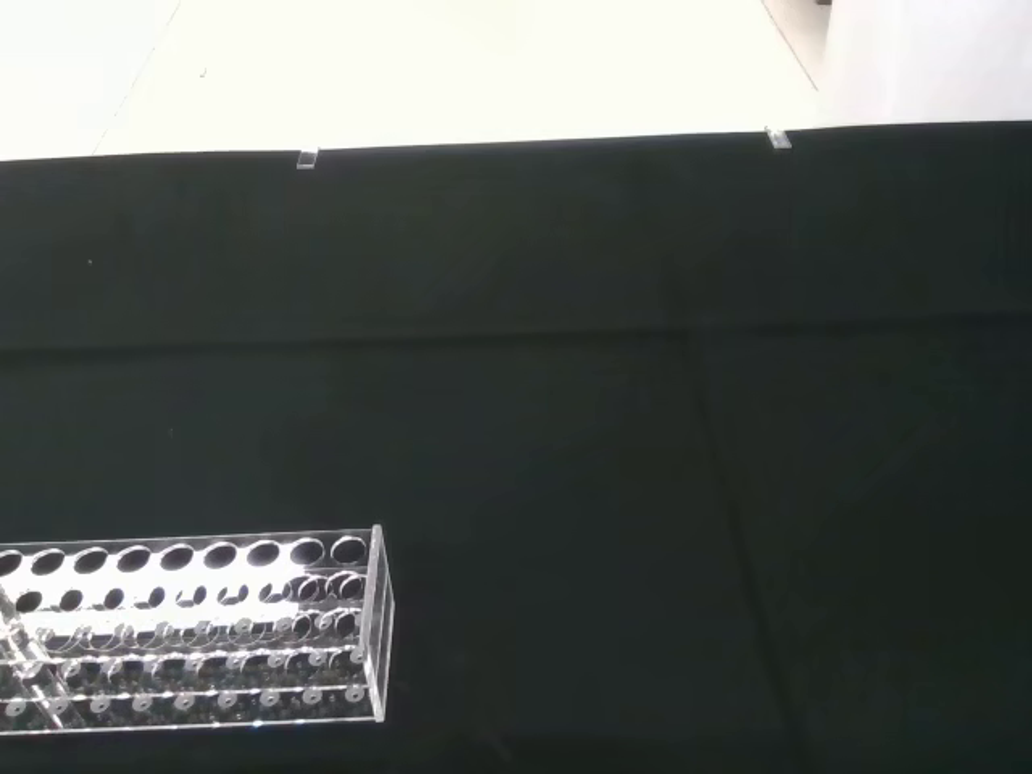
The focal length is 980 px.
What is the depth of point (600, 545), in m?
0.642
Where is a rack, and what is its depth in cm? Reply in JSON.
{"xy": [208, 629], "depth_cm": 55.5}
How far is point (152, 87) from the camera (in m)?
2.508
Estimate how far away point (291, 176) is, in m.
1.010
